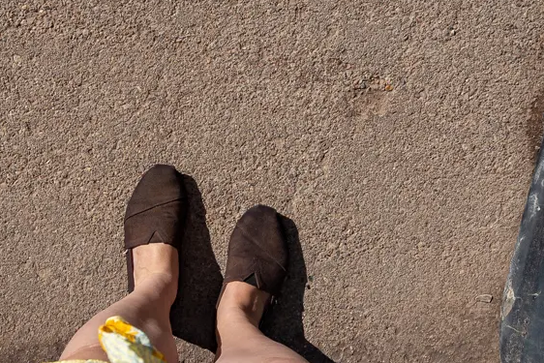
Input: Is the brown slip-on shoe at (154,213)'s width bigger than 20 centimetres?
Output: no
